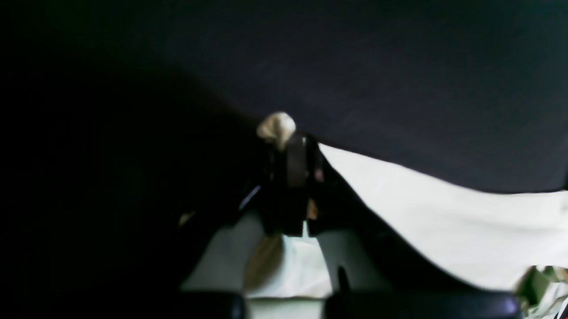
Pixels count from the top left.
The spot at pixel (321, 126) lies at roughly 15.3 cm from the camera.
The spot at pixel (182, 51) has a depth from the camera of 12.3 cm.
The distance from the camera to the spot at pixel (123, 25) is 11.5 cm.
